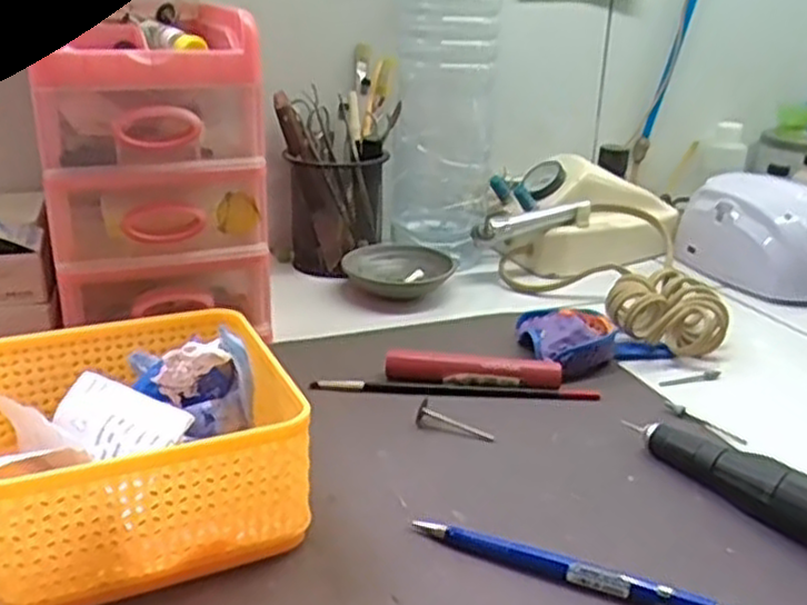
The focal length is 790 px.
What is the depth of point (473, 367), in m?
0.47
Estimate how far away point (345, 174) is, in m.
0.62
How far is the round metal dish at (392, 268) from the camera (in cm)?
63.3
